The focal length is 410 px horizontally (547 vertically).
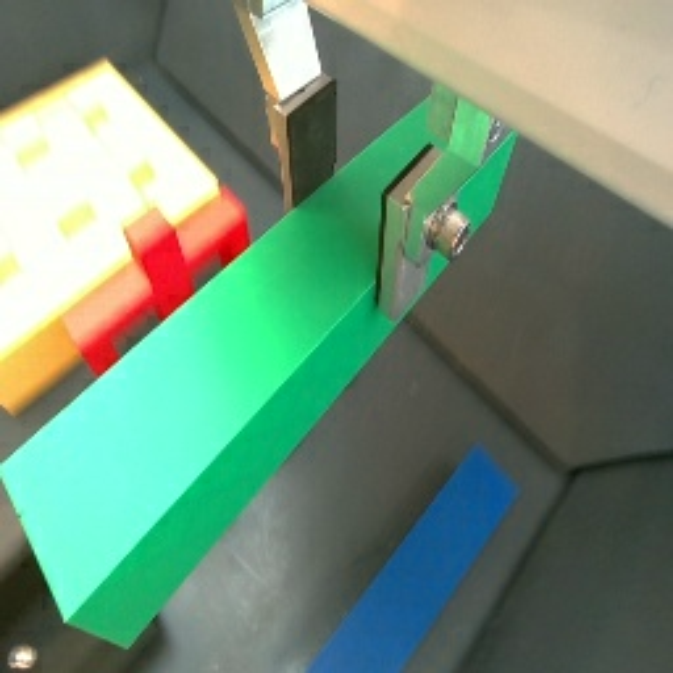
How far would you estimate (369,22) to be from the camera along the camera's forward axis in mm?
81

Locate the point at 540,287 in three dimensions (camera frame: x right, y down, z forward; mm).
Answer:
(169, -29, 325)

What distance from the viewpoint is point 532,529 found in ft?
1.017

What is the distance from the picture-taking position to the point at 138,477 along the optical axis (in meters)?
0.103

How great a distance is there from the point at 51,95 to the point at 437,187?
515mm

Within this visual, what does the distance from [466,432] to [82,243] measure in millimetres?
355

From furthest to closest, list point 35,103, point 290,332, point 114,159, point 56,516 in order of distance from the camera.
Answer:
point 35,103 > point 114,159 > point 290,332 > point 56,516

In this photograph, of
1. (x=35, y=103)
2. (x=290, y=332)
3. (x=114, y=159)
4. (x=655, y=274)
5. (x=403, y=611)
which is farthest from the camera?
(x=35, y=103)

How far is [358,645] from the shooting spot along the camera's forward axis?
0.798ft

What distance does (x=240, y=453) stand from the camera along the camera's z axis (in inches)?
4.58

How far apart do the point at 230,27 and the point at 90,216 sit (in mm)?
251

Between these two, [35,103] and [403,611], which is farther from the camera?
[35,103]

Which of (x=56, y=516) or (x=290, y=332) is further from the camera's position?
(x=290, y=332)

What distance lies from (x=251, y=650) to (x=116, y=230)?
0.932 feet

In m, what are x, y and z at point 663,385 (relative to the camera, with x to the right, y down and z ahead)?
(0.236, 0.026, 0.286)

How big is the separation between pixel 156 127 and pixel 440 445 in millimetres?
374

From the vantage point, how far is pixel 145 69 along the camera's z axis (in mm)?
579

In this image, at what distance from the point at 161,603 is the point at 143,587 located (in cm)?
1.6

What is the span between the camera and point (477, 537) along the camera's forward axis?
0.271 metres

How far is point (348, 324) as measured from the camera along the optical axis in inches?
5.30

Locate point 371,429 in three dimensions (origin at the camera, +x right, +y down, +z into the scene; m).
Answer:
(0.036, 0.059, 0.345)

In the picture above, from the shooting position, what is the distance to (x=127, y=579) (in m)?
0.100

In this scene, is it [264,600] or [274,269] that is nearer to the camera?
[274,269]
